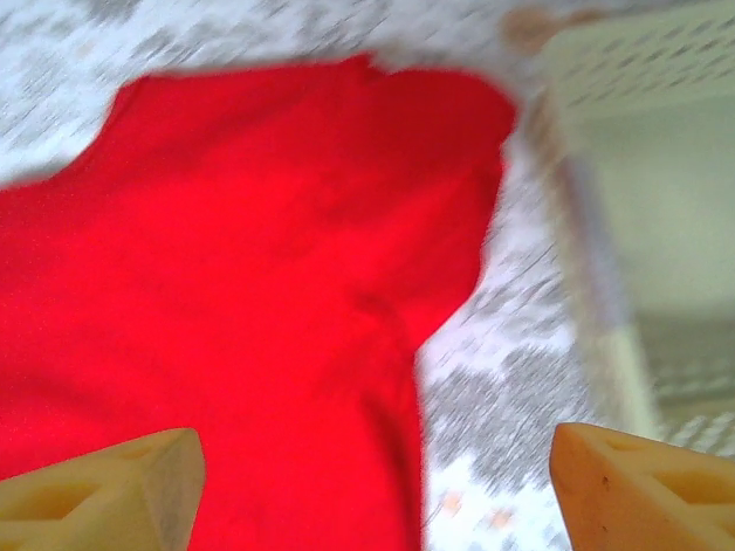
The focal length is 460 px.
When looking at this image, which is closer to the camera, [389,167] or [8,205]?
[389,167]

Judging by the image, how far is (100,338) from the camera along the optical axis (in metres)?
0.286

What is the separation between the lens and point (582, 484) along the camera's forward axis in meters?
0.081

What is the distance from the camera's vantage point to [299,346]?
0.903 feet

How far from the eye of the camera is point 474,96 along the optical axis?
0.288 metres

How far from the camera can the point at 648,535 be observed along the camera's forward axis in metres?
0.063

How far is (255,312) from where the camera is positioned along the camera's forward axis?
0.924 ft

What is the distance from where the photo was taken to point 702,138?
28.1cm

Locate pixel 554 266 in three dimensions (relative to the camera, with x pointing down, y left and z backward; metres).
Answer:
(-0.006, -0.115, -0.281)

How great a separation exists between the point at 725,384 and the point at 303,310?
248 mm

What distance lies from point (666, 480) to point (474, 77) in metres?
0.273

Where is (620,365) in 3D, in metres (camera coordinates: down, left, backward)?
(0.038, -0.108, -0.192)

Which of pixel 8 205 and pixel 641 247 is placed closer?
pixel 641 247

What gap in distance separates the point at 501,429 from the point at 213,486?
172mm

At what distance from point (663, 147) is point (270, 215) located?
250mm

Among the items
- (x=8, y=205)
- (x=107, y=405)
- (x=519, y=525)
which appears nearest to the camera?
(x=519, y=525)

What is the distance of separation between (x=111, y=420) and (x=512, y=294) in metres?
0.256

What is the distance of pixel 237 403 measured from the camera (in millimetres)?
273

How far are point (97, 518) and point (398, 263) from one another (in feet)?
0.726

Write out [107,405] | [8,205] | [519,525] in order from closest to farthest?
[519,525] → [107,405] → [8,205]

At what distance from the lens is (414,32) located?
317mm

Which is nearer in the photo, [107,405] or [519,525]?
[519,525]

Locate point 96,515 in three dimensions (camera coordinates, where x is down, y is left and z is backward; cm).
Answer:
(3.2, 3.6, -6.1)
